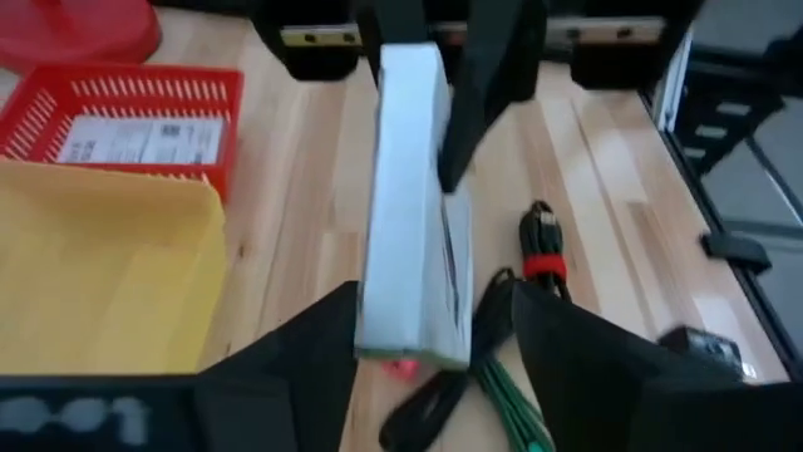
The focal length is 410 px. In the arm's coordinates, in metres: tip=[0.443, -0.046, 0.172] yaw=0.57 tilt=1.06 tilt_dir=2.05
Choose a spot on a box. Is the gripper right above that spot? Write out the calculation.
Box: pixel (408, 226)
Where the gripper would land: (376, 448)
Gap right in the image ≈ -0.011 m (measured in the arm's xy plane; from this camera angle, the point appears right of the landing spot)
Gap up in the image ≈ 0.008 m
Image right, in the arm's axes = (cos(yaw), sin(yaw)) = (cos(0.57), sin(0.57)) = (0.842, 0.540)
Image up, in the arm's axes = (-sin(yaw), cos(yaw)) = (-0.540, 0.842)
Move = gap right * image right + gap up * image up = -0.011 * (0.842, 0.540) + 0.008 * (-0.540, 0.842) = (-0.014, 0.001) m
Goal = tip + move = (0.443, -0.046) + (-0.014, 0.001) = (0.429, -0.045) m
Distance to move = sqrt((-0.014)^2 + 0.001^2) = 0.014 m
Lined up (within 0.02 m)? 0.014 < 0.02, so yes
